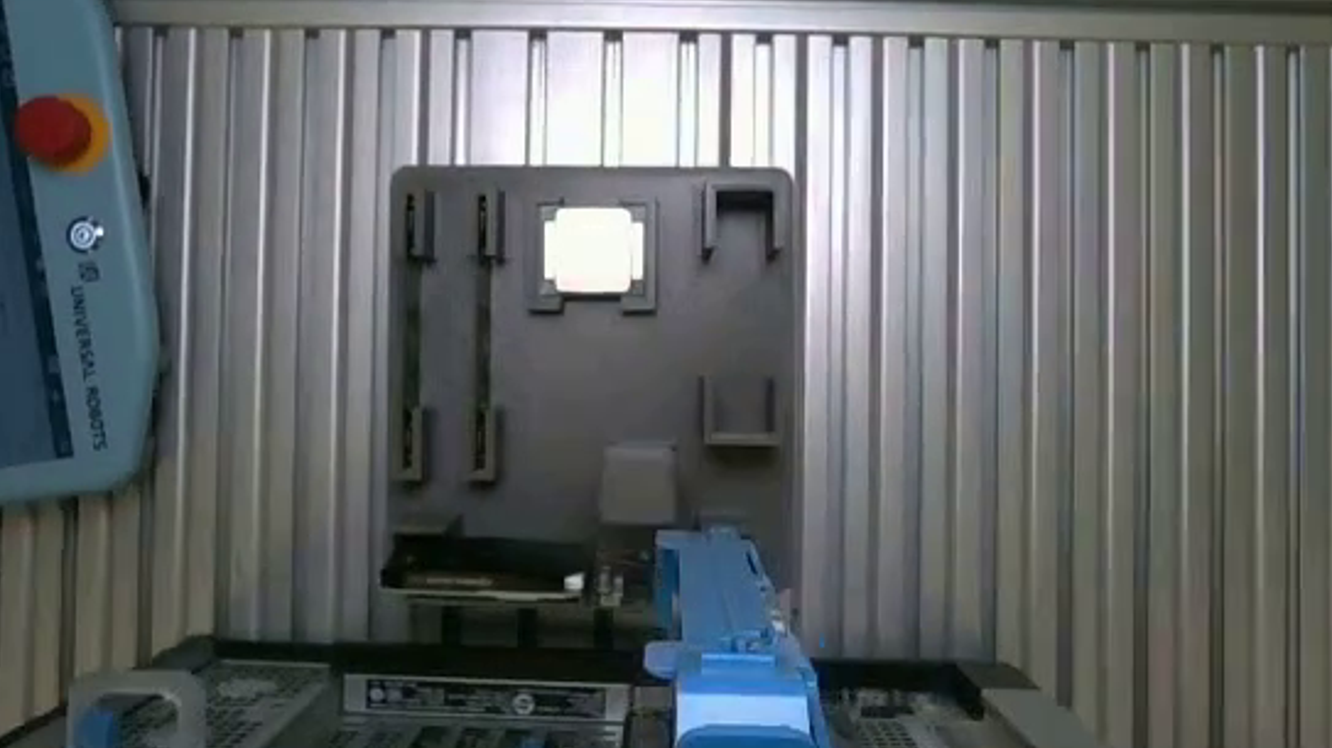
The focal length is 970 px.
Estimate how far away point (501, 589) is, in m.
0.418
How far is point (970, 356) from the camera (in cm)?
49.9
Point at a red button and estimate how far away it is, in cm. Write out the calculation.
Pixel: (55, 131)
Opposite edges: (15, 132), (91, 132)
Size in pixels = 91 - 15 = 76 px
Physical size ≈ 3.3 cm
Distance from the camera = focal length · physical size / size in pixels = 970 · 3.3 / 76 = 42.1 cm
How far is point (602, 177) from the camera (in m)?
0.495
